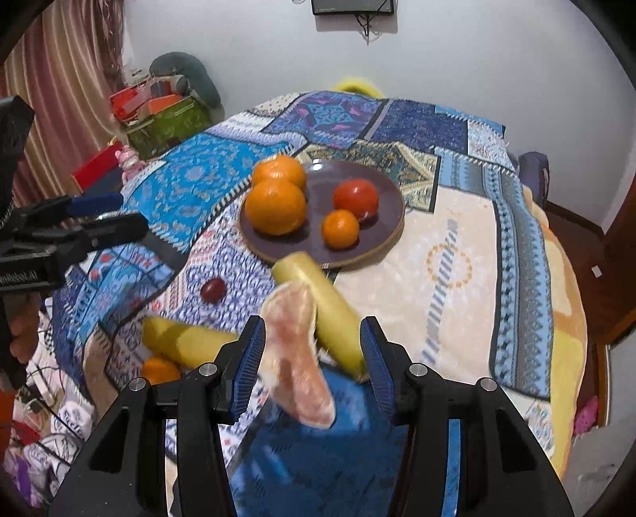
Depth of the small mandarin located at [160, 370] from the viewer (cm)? 15.5cm
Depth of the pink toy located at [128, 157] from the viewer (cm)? 71.8cm
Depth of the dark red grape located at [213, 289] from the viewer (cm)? 22.0cm
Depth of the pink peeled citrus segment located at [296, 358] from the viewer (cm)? 16.2cm
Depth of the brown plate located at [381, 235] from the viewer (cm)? 24.0cm
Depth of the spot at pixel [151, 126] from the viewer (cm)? 107.8cm
